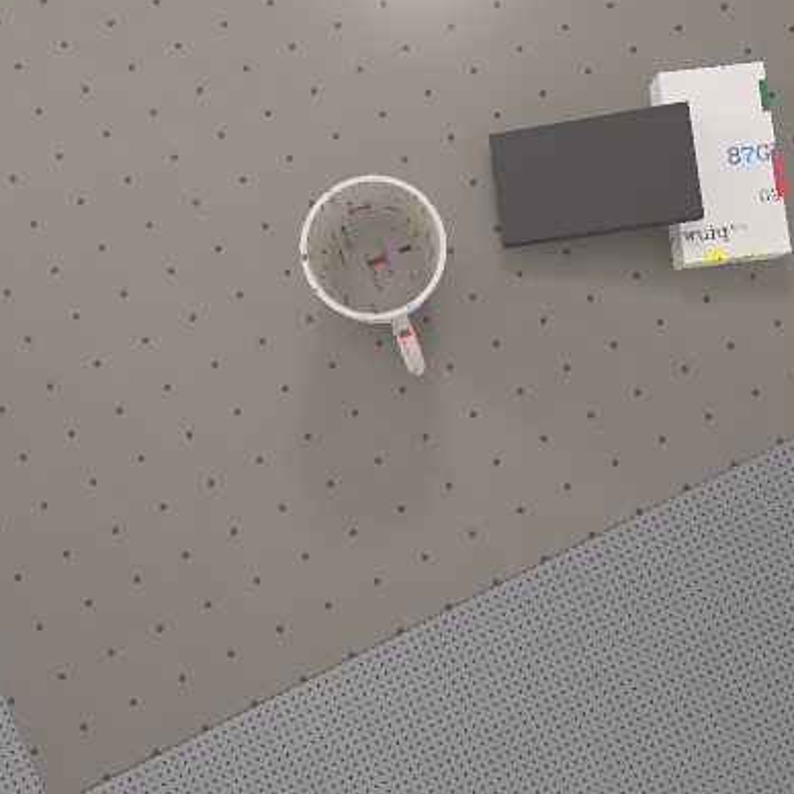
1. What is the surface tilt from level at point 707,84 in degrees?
roughly 0°
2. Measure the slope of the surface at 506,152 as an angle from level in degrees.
roughly 12°
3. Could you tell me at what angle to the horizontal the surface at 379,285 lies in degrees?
roughly 0°
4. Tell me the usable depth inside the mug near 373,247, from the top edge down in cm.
roughly 9.3 centimetres
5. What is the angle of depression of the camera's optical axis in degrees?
roughly 89°
